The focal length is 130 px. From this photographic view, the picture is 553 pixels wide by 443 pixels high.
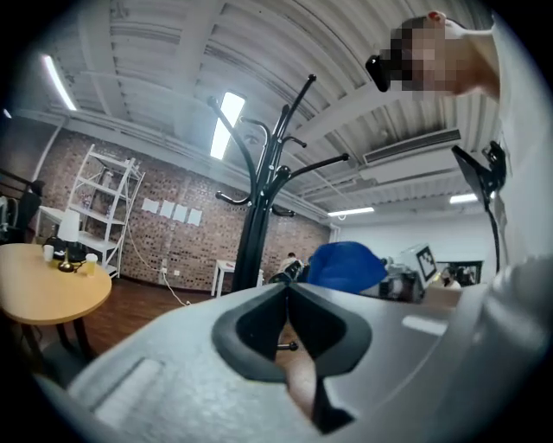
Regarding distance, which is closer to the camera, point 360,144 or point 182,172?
point 360,144

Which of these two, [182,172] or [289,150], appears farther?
[182,172]

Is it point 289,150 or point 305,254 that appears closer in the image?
point 289,150

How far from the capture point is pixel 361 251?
162mm

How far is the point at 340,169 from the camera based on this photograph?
2284mm

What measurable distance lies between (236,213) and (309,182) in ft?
5.914

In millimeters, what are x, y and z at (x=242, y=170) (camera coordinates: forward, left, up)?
(2297, 747, 937)

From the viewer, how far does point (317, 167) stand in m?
0.293

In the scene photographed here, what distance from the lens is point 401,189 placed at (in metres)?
2.332

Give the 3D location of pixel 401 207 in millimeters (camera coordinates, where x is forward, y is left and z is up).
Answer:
(2708, -3147, 330)

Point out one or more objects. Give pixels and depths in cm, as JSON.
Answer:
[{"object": "rack", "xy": [260, 226], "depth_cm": 27.2}, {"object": "cloth", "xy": [346, 264], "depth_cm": 15.8}]

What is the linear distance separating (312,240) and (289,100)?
11.784 ft

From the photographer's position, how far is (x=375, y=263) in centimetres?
14.6

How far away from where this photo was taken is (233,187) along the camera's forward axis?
264.1 centimetres

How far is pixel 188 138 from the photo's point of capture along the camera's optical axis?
6.398 ft

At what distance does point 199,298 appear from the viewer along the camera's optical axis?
186.3 cm

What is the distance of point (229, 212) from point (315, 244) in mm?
2830

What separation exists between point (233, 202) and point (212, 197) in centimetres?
244.2
